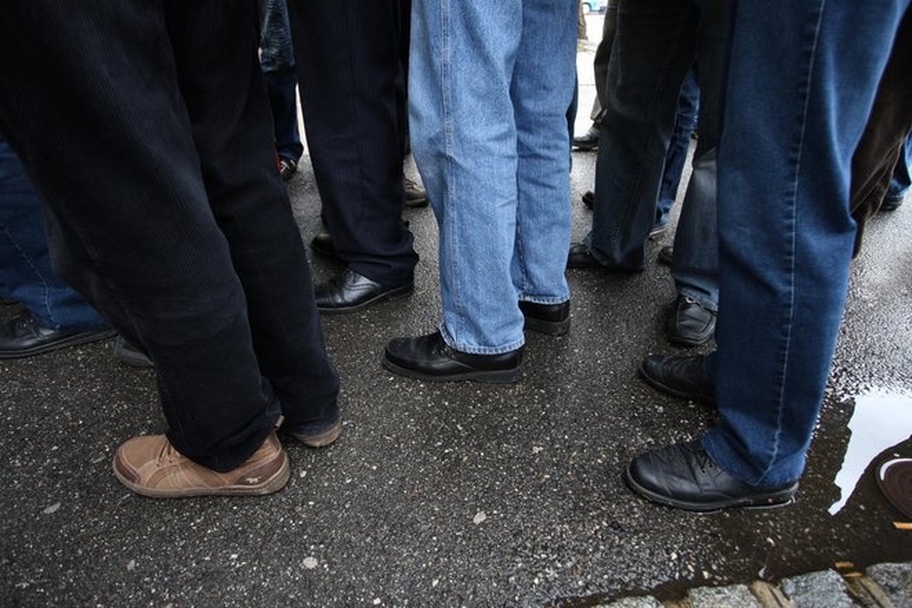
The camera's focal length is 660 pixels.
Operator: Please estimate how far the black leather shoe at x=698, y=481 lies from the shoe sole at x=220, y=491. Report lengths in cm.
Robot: About 84.3 centimeters.
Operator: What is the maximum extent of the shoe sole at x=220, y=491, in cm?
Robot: About 30.3 centimeters.
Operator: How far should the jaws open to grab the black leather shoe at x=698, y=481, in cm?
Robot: About 11.0 centimeters.
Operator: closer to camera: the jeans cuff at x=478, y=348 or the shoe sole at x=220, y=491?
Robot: The shoe sole.
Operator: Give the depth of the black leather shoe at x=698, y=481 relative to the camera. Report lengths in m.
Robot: About 1.168 meters.
